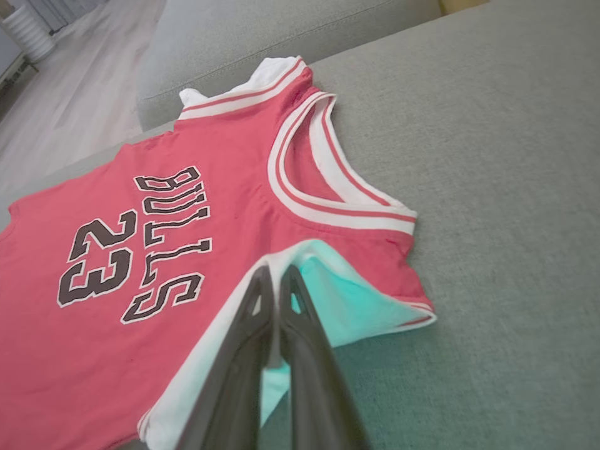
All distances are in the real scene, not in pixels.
| the spot at x=570, y=360 distance from the spot at x=568, y=244 | 6.3 cm |
| measured depth of the spot at x=279, y=225 | 22.4 cm |
| depth at the spot at x=29, y=272 | 29.2 cm |
| range the spot at x=3, y=168 to the spot at x=265, y=38 | 185.9 cm |
| the spot at x=570, y=360 camera distance | 14.7 cm |
| nearer item, the spot at x=265, y=38 vs the spot at x=568, y=244 | The spot at x=568, y=244 |
| nearest pick (the spot at x=3, y=168, the spot at x=75, y=404) | The spot at x=75, y=404 |
